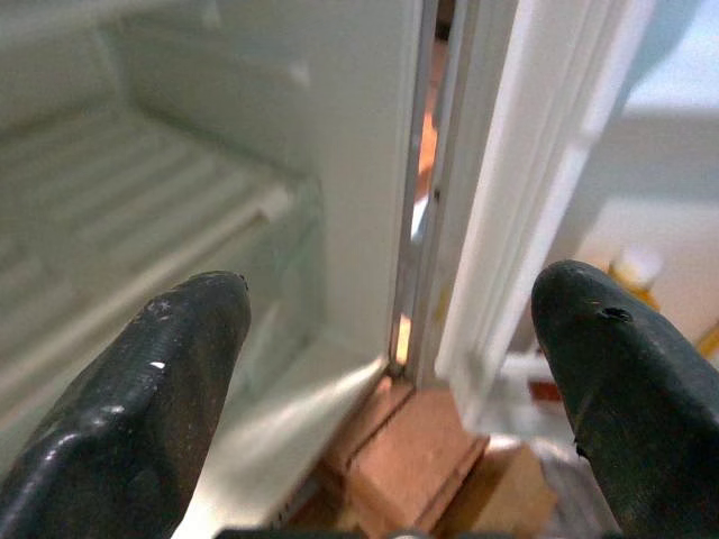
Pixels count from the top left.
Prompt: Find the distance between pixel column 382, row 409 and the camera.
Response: Approximately 54.2cm.

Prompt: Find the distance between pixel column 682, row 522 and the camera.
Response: Approximately 6.1cm.

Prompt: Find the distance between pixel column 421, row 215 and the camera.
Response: Approximately 36.4cm.

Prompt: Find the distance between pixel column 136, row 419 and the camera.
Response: Approximately 5.7cm.

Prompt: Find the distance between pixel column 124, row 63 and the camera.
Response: Approximately 43.9cm.

